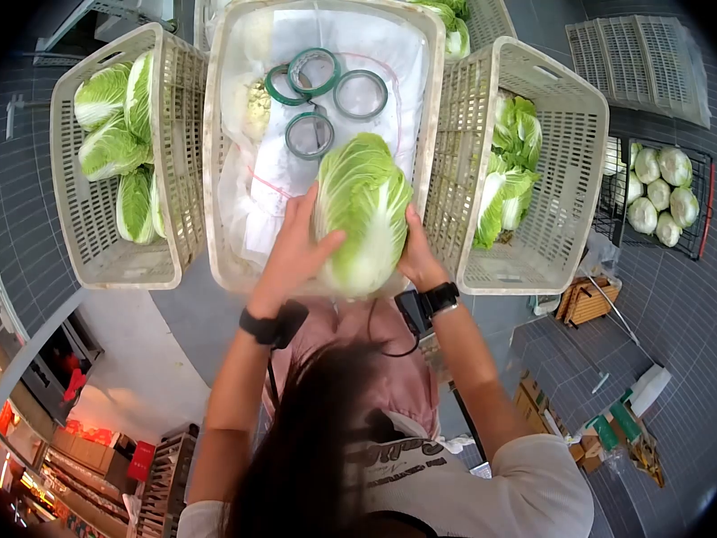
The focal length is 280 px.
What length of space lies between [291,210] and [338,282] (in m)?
0.120

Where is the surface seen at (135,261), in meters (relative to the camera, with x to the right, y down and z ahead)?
(-0.627, -0.024, 0.589)

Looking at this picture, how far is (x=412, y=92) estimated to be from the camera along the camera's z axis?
0.429 meters

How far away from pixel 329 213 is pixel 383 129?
225mm

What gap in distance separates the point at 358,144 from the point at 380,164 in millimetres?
42

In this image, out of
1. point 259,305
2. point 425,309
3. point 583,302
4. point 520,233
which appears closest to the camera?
point 259,305

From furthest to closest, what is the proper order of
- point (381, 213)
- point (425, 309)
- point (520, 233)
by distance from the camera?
point (520, 233) → point (425, 309) → point (381, 213)

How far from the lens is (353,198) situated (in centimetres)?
31.9

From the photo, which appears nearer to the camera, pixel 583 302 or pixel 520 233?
pixel 520 233

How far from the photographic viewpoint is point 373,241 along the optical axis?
361 mm

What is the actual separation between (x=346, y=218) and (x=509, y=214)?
73.9 centimetres

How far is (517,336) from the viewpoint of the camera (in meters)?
1.812

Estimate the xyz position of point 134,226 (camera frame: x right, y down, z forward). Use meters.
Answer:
(-0.693, -0.135, 0.641)

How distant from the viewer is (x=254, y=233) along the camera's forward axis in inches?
20.52

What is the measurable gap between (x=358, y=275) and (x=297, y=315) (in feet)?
0.329

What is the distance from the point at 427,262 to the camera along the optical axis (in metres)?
0.410

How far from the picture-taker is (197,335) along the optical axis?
156.6 centimetres

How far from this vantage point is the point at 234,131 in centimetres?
41.6

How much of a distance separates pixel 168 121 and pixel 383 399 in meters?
0.696

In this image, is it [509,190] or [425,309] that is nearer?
[425,309]

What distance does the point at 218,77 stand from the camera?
0.357 m

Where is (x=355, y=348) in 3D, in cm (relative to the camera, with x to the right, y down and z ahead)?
(-0.2, 6.5, 21.9)
